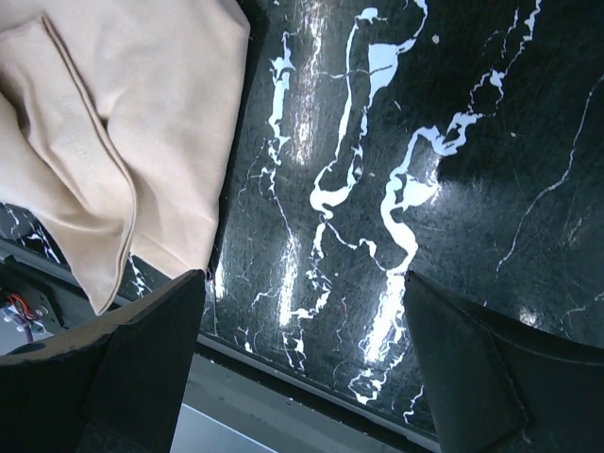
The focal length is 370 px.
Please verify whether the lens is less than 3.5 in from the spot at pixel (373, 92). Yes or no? No.
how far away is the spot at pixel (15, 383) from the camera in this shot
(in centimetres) 5.3
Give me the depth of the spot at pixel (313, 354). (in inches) 11.5
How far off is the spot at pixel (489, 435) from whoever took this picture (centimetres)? 8.0
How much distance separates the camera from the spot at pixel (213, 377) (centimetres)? 37.8
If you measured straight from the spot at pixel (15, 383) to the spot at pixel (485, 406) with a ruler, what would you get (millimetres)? 89
